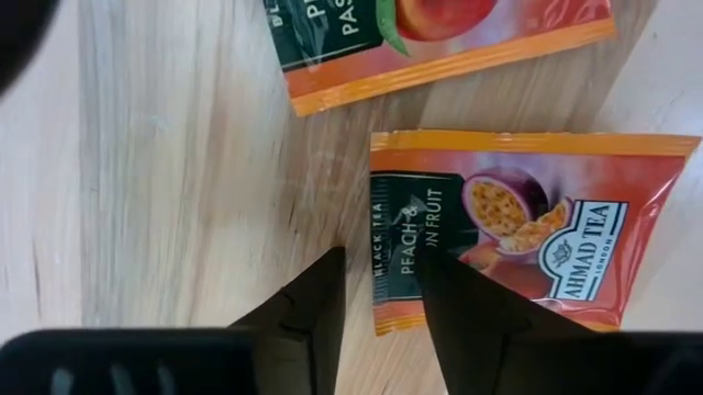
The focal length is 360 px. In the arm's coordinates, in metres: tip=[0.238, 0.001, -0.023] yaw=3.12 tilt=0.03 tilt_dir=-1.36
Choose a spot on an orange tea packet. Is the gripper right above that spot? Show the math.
Orange tea packet: pixel (516, 241)
Where the gripper would land: (386, 262)
Gap right in the image ≈ 0.030 m
Gap up in the image ≈ 0.016 m
Image right, in the arm's axes = (cos(yaw), sin(yaw)) = (cos(3.12), sin(3.12)) = (-1.000, 0.022)
Image up, in the arm's axes = (-sin(yaw), cos(yaw)) = (-0.022, -1.000)
Move = gap right · image right + gap up · image up = 0.030 · (-1.000, 0.022) + 0.016 · (-0.022, -1.000) = (-0.030, -0.015) m
Goal = tip + move = (0.238, 0.001) + (-0.030, -0.015) = (0.208, -0.014) m
Length of the move = √((-0.030)² + (-0.015)²) = 0.034 m
Lined up (within 0.02 m)? 0.034 ≥ 0.02, so no
